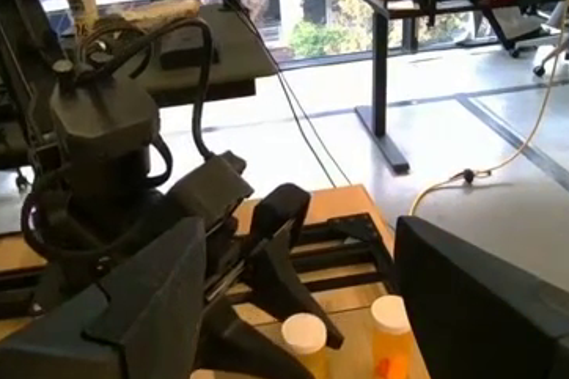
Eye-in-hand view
Find the true width of the white cap at (304, 329).
26 millimetres
How far from the camera would you say the yellow bottle at (392, 335) is?
1: 34 millimetres 2: 312 millimetres 3: 150 millimetres 4: 72 millimetres
2: 312 millimetres
